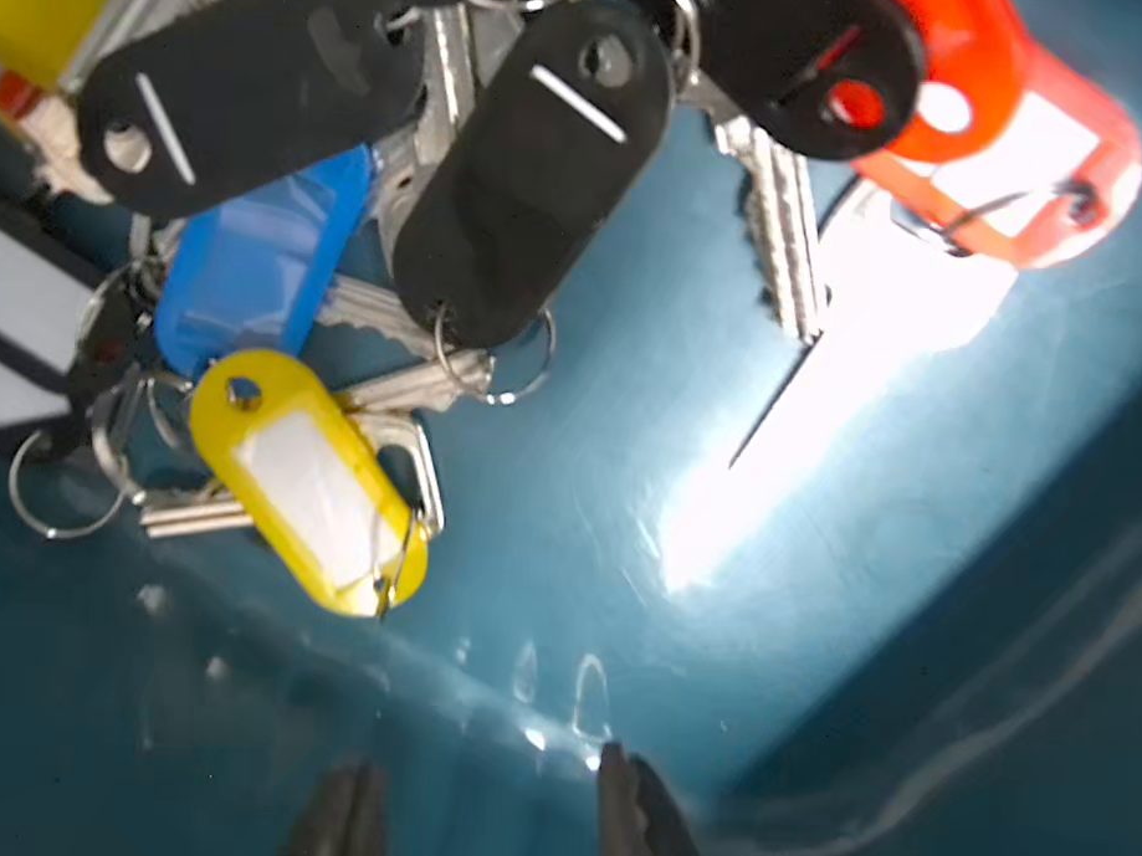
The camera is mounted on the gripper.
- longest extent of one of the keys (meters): 0.044
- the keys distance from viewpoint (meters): 0.108
